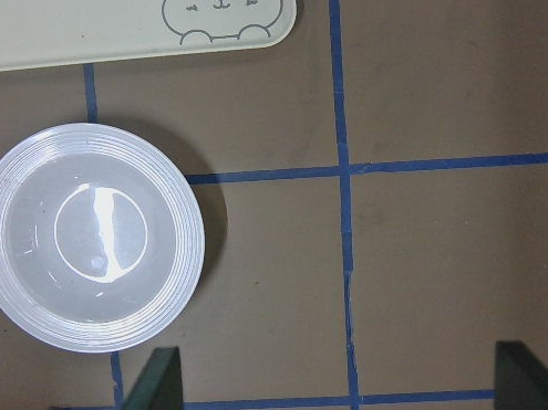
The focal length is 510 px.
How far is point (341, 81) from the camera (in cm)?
49.9
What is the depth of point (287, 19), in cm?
49.0
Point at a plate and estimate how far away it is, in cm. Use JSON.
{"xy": [89, 224], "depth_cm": 51.6}
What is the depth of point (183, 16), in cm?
49.3
